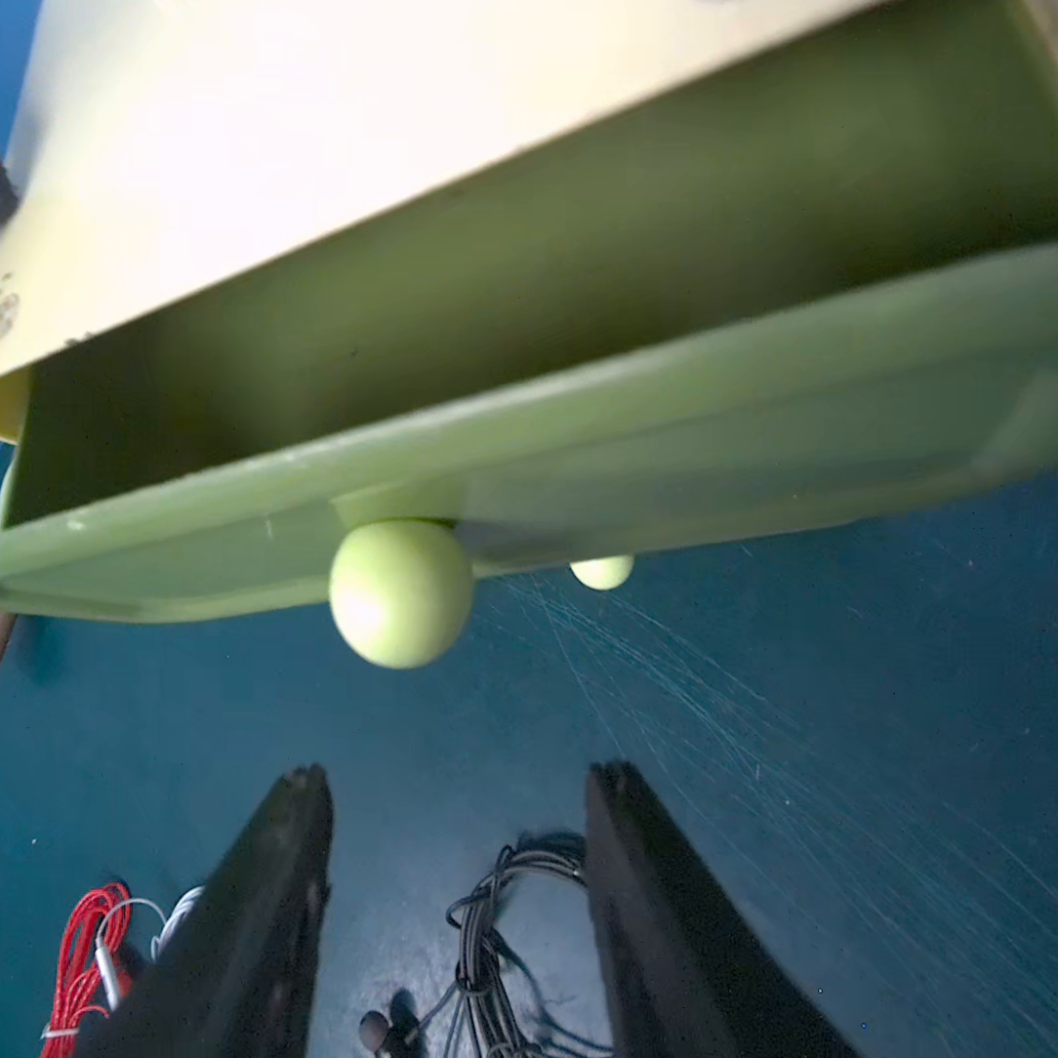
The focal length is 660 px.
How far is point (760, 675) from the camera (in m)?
0.246
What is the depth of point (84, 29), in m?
0.165
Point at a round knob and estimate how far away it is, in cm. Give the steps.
Location: (397, 572)
Endpoints: (330, 590), (471, 597)
Size in the image = sqrt((471 - 330)^2 + (597 - 590)^2) = 141 px
Physical size: about 2.1 cm
Depth = focal length * physical size / size in the image = 660 * 2.1 / 141 = 9.8 cm
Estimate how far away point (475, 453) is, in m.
0.075
